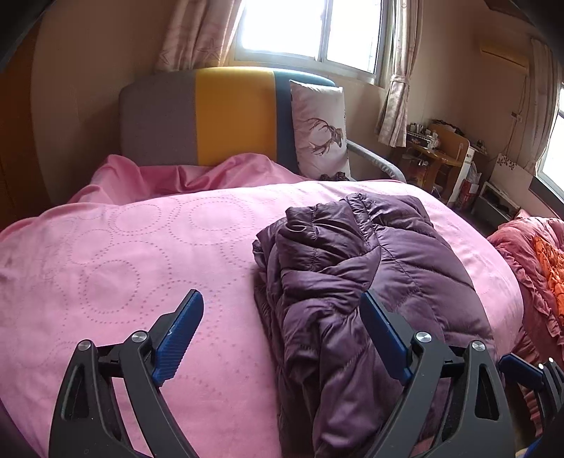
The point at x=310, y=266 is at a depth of 0.193 m.
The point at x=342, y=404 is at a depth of 0.099 m.
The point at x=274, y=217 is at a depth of 0.389 m.
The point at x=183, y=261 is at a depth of 0.286 m.
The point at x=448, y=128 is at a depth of 1.562 m.
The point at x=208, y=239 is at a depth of 0.326 m.
